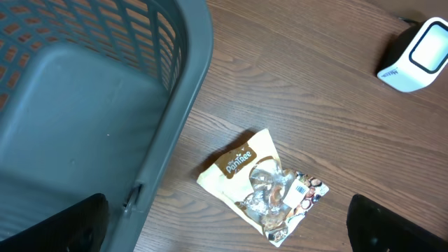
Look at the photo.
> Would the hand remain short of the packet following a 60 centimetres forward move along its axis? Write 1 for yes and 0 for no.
0
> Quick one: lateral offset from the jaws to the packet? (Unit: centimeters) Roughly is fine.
right: 8
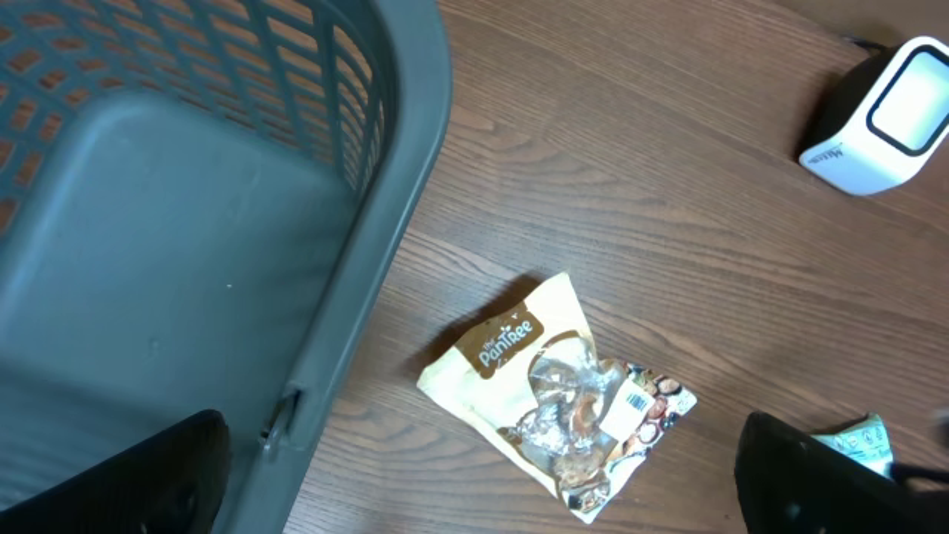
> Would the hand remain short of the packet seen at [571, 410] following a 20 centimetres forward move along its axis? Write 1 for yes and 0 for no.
1
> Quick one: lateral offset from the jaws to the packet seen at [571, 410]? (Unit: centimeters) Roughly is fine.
right: 8
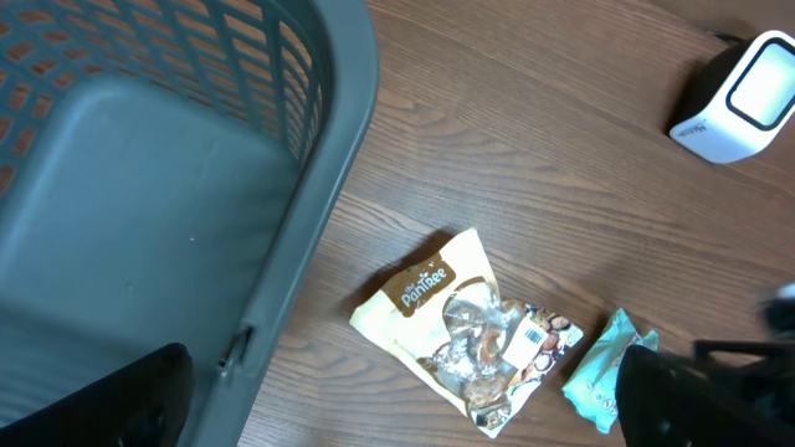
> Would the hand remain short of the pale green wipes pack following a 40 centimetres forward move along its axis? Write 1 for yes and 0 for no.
0
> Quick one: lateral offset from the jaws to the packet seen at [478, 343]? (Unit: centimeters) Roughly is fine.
right: 8
